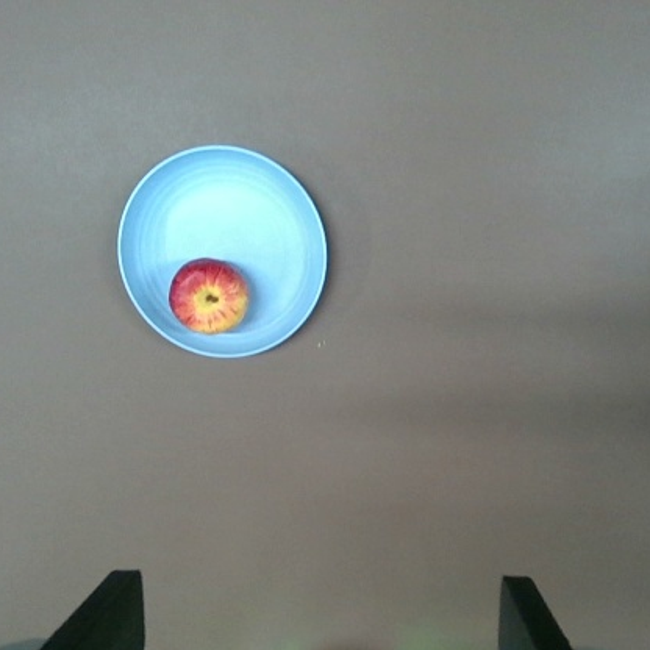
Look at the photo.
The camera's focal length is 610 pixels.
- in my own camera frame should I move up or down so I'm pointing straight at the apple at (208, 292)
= up
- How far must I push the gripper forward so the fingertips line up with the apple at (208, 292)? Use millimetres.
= 398
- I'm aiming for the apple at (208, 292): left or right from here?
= left
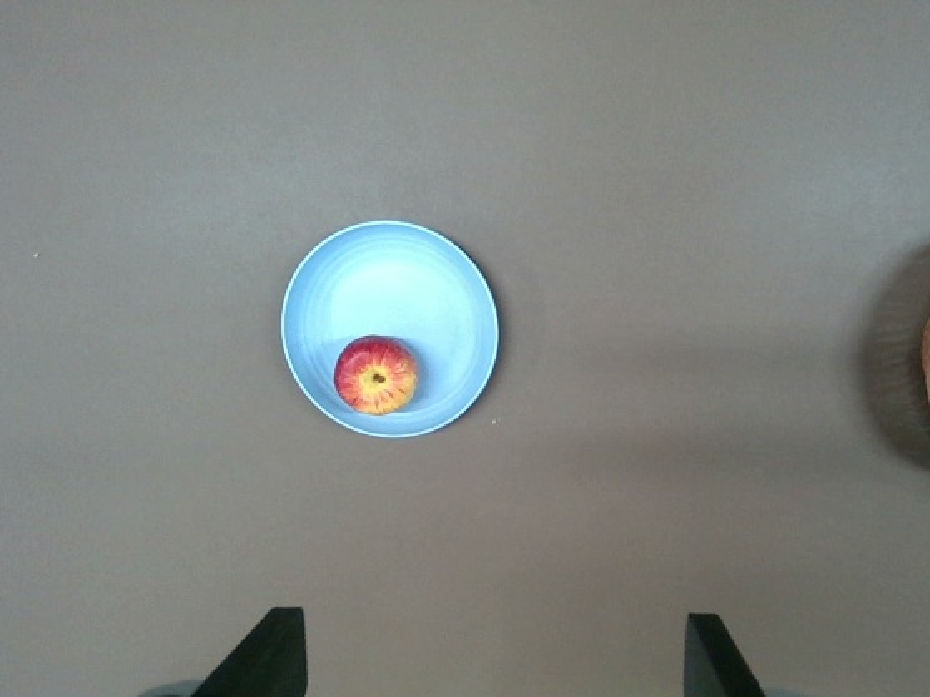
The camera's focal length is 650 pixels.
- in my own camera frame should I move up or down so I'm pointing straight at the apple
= up
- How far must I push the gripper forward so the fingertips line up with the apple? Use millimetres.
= 406
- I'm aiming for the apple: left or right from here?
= left
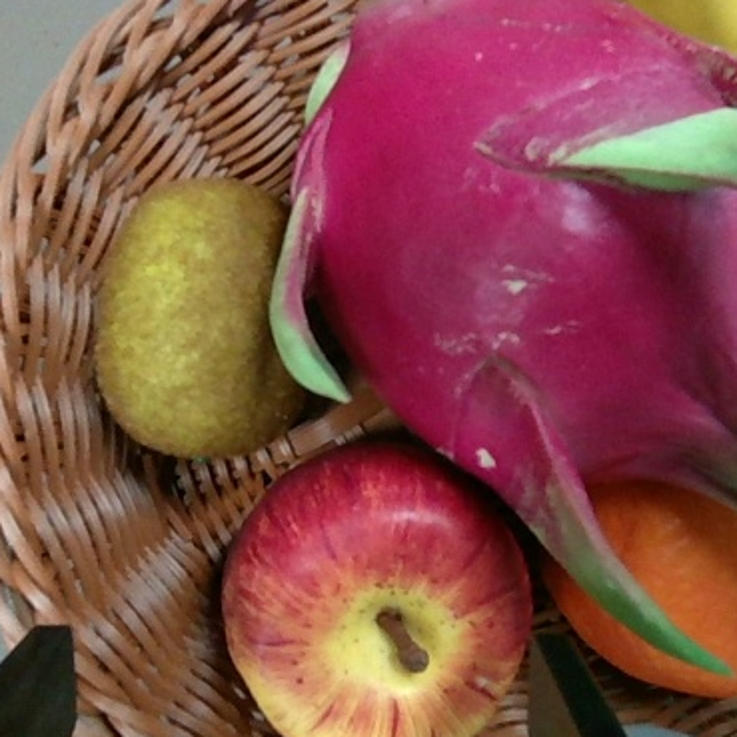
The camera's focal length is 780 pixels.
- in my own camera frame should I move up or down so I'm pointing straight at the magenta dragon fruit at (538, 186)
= up
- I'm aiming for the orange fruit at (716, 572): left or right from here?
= right
